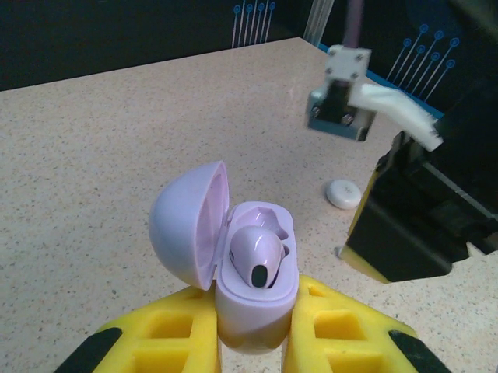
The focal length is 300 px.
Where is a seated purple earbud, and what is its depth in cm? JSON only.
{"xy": [257, 252], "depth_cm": 6.8}
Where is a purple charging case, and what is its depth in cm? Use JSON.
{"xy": [257, 307], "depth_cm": 6.6}
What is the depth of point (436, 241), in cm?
16.5
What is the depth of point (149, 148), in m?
0.445
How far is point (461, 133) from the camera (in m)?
0.154
